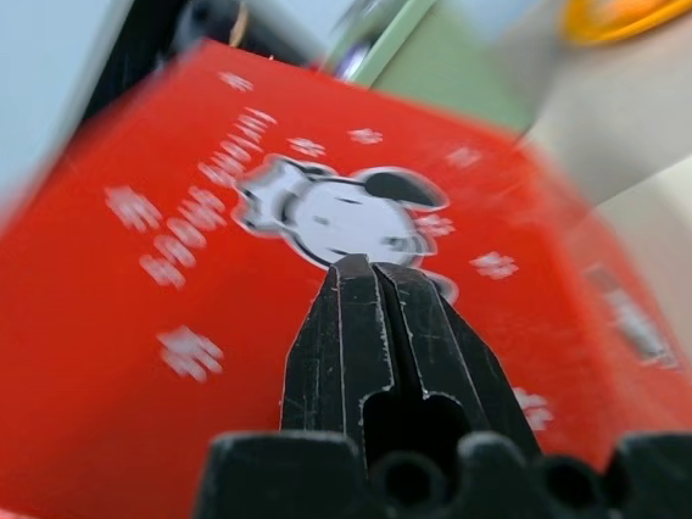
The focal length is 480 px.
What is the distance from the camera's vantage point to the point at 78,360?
0.326 feet

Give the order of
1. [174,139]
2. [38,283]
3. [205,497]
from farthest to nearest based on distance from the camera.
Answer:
[174,139], [38,283], [205,497]

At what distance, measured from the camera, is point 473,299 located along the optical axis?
0.445ft

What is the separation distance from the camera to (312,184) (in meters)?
0.16

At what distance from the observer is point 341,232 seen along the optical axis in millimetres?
146

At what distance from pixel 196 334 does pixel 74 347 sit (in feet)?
0.08

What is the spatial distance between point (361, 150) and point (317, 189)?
0.110 ft

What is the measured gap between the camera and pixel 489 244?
0.16m

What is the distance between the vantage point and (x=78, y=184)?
13.8 cm

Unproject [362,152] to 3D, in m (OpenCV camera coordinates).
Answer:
(0.006, -0.040, 0.182)

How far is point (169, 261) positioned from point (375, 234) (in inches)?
2.36

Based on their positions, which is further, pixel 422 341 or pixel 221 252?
pixel 221 252

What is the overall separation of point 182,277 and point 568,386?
9.9 cm

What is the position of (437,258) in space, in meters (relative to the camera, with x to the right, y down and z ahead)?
(0.028, 0.000, 0.146)

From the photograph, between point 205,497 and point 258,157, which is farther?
point 258,157

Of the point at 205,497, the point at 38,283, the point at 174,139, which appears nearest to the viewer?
the point at 205,497

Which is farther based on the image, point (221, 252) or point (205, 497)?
point (221, 252)

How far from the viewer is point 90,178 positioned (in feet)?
0.46

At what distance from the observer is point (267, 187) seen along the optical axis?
155 mm

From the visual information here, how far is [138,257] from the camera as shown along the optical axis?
123 millimetres

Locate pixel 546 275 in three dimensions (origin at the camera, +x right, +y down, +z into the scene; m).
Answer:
(0.062, 0.005, 0.151)

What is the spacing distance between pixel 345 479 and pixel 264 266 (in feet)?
0.29

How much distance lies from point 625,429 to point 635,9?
13.28 inches
